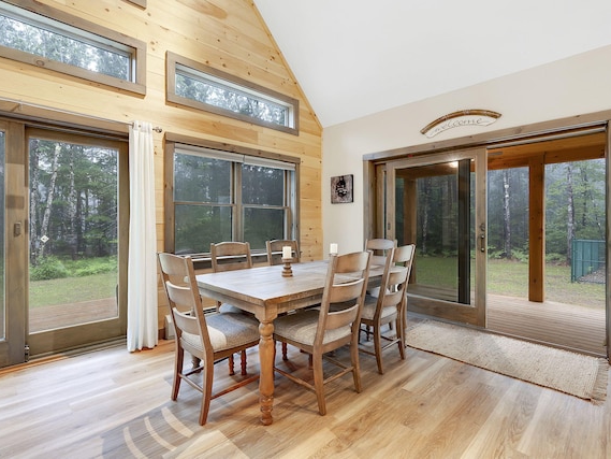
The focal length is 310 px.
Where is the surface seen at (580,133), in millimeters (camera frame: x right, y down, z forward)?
(2585, -900, 2992)

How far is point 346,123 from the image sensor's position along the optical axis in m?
4.67

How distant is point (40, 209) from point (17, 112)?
0.78 meters

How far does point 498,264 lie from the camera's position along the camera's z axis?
778cm

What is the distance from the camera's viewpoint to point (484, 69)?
333 cm

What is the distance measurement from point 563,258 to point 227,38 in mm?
8169

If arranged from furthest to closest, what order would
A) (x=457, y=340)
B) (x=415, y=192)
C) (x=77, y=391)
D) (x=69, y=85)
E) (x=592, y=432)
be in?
(x=415, y=192) > (x=457, y=340) > (x=69, y=85) > (x=77, y=391) > (x=592, y=432)

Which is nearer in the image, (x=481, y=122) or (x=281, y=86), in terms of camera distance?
(x=481, y=122)

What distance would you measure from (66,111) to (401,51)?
11.3 feet

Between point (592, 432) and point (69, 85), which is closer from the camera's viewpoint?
point (592, 432)

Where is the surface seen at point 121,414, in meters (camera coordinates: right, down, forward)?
(-1.13, 1.14, 1.88)

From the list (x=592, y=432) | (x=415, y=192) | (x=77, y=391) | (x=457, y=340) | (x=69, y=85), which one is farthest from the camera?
(x=415, y=192)

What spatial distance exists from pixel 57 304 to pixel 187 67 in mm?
2711

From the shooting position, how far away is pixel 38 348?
259 cm

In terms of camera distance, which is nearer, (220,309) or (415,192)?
(220,309)

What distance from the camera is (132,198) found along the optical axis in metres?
2.84

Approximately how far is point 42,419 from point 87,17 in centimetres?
312

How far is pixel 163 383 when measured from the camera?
2.26m

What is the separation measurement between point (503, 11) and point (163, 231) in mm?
3829

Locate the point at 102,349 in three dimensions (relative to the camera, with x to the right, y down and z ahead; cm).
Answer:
(-188, 111, 283)

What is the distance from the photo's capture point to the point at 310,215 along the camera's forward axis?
480 cm

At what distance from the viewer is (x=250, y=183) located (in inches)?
162

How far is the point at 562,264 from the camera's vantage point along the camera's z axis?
7157 mm
